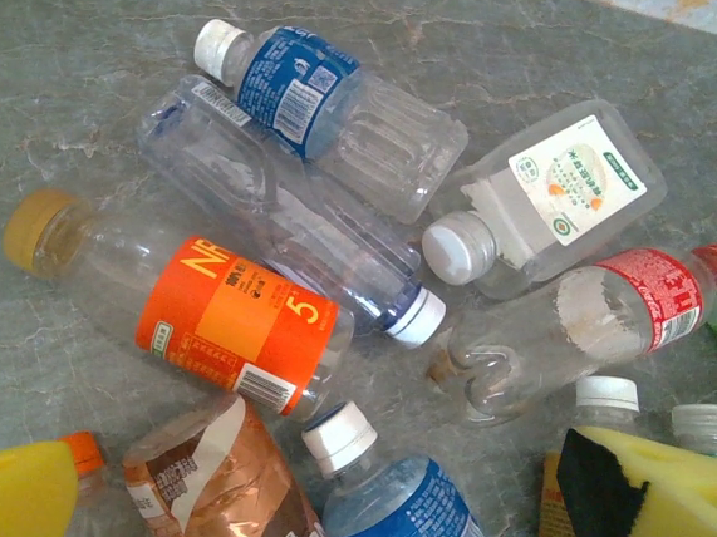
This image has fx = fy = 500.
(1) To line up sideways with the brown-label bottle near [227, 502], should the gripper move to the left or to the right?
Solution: left
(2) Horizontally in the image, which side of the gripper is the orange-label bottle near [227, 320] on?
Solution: left
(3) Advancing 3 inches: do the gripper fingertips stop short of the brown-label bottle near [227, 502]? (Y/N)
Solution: N.
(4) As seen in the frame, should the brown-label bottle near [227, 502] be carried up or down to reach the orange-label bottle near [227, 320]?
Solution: up
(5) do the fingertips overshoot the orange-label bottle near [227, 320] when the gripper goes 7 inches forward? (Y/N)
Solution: Y.
